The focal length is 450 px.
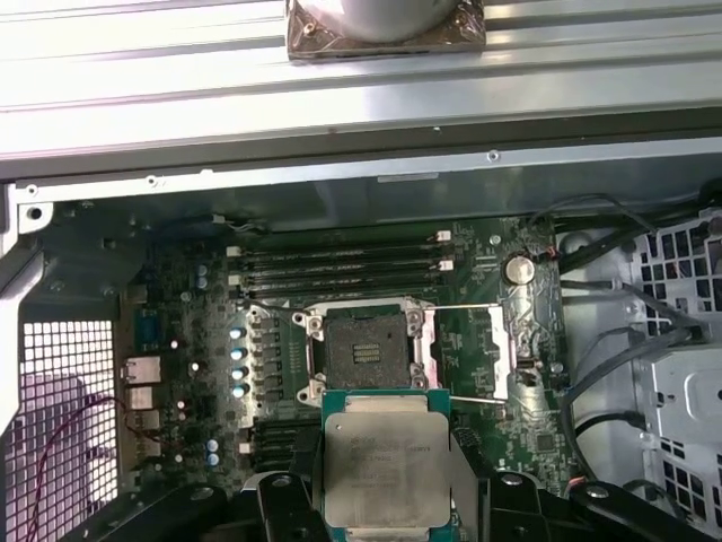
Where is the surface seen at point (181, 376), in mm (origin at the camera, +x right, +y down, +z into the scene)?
(-128, 72, 321)

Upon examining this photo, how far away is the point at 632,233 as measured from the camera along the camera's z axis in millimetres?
323

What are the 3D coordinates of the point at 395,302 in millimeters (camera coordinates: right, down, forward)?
(27, 19, 322)

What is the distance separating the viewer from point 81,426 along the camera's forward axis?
0.253 m

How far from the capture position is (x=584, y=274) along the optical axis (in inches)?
13.34

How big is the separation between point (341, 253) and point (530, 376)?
0.161 m

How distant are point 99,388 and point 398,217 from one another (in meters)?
0.220

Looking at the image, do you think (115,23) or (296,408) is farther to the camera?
(115,23)

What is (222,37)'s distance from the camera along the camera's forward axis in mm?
361

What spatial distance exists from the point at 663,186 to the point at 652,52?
0.141m

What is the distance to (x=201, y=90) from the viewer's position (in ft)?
1.171

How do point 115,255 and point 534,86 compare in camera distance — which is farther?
point 534,86

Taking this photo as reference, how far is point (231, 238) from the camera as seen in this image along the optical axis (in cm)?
32.6

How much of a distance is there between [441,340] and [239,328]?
14.4 centimetres

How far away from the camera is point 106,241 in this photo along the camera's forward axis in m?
0.242

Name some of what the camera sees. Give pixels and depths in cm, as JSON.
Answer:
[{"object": "cpu cover", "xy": [472, 350], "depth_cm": 32.0}]

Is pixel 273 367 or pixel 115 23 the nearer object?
pixel 273 367

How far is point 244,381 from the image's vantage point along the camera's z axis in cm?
32.0
